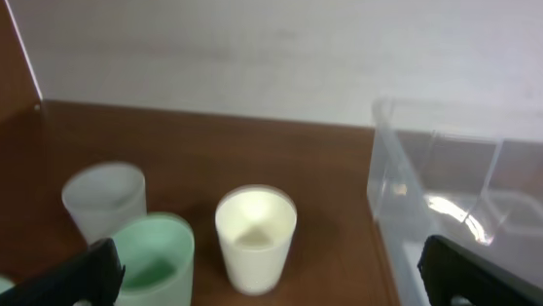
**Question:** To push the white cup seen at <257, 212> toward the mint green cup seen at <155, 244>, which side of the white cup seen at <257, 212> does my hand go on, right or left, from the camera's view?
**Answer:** Right

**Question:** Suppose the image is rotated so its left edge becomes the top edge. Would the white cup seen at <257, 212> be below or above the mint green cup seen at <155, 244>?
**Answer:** Below

